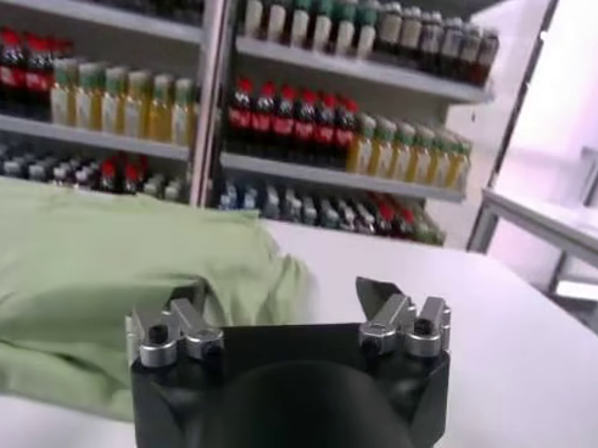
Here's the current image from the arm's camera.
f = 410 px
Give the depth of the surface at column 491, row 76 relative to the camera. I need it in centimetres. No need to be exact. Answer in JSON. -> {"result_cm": 145}
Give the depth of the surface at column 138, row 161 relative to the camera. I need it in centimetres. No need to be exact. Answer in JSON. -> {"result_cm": 147}
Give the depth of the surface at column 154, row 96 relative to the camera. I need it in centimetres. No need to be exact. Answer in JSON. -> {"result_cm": 131}
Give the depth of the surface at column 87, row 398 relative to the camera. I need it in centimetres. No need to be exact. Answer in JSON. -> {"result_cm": 21}
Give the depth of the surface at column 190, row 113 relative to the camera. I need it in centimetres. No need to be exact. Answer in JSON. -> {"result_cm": 131}
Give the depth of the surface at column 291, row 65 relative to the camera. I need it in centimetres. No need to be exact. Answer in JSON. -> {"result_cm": 155}
